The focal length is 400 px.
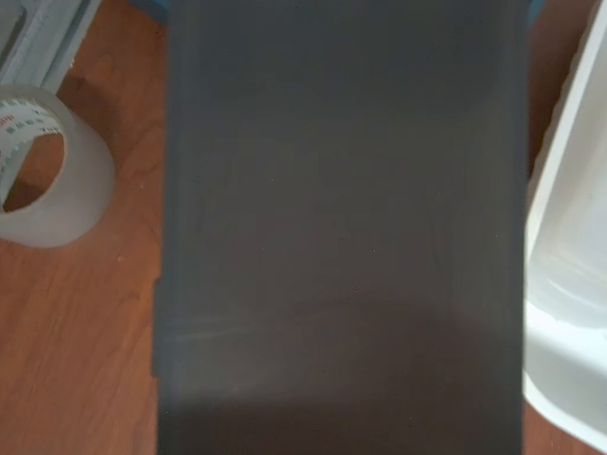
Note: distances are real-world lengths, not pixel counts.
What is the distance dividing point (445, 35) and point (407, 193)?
0.101 ft

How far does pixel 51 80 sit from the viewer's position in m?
0.36

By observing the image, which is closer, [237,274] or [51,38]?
[237,274]

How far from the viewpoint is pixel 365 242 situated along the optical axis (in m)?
0.07

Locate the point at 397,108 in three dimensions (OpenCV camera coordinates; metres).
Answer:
(0.018, -0.021, 0.075)

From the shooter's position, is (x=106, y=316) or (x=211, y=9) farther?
(x=106, y=316)

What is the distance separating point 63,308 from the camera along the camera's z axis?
315mm

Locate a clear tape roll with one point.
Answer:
(25, 167)

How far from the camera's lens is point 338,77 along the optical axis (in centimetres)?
7.7

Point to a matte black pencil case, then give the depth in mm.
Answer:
[343,217], 73 mm

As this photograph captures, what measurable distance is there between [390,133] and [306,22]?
0.03m

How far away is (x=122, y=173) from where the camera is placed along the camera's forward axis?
331 millimetres

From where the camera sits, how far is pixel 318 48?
0.08 metres

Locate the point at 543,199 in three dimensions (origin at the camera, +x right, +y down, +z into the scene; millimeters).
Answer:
(140, -15, 216)

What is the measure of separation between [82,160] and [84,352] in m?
0.13

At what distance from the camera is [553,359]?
0.26 meters

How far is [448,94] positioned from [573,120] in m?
0.21

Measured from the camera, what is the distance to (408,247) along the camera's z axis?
0.234 ft

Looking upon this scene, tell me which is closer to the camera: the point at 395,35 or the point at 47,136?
the point at 395,35
